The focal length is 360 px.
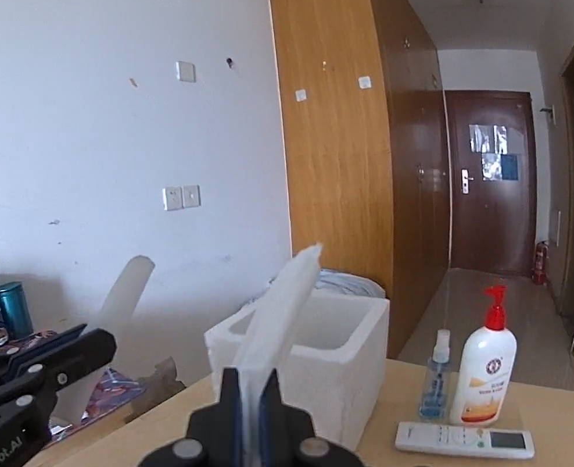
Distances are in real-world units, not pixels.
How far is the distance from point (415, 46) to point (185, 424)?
9.214 feet

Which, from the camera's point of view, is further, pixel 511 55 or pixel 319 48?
pixel 511 55

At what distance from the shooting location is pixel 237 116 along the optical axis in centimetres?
159.4

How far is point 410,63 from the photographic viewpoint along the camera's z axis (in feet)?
6.949

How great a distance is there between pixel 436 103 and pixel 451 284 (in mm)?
1756

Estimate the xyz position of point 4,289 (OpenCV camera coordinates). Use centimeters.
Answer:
(-72.9, 11.8, 70.4)

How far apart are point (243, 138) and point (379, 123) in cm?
65.5

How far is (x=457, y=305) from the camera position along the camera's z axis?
273.4 centimetres

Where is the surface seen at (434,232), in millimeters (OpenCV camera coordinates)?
(1249, -42, 2832)

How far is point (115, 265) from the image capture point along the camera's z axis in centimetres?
108.5

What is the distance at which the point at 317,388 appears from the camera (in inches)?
12.55

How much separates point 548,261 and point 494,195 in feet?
3.102

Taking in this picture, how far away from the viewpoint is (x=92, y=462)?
0.337 m

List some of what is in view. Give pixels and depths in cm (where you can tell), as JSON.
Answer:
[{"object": "small spray bottle", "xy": [437, 385], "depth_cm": 41.4}, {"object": "white remote", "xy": [466, 440], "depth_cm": 34.0}, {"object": "foam box", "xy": [355, 356], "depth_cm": 31.4}, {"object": "flat white foam sheet", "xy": [283, 309]}]

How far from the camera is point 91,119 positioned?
98.9cm

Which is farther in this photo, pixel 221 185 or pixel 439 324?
pixel 439 324

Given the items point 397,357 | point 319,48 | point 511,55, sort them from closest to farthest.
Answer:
point 319,48
point 397,357
point 511,55

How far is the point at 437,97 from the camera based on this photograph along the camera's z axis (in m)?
3.100
